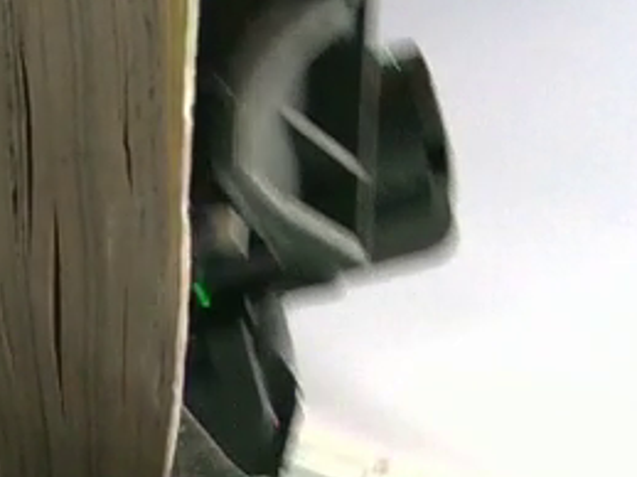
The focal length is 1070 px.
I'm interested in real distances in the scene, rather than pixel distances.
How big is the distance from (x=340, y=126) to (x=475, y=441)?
2.080ft

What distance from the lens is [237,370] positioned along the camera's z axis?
371 millimetres

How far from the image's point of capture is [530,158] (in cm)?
72.1

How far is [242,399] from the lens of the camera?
1.230 feet

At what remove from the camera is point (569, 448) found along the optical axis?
0.884m

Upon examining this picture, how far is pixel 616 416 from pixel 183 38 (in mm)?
823

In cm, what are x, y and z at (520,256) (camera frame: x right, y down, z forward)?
(12.9, 1.3, 76.9)

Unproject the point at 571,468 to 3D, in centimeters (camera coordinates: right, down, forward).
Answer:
(19.1, 18.1, 89.7)

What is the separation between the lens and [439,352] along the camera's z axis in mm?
818

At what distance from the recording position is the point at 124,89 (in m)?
0.087

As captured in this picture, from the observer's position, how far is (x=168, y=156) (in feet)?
0.297

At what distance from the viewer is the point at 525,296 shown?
0.789m

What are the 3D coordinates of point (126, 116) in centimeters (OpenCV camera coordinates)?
(-1.6, -1.0, 8.8)

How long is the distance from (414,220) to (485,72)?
0.330 m

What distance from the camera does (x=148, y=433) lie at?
9.9 centimetres

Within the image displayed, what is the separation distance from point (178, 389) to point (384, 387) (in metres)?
0.748
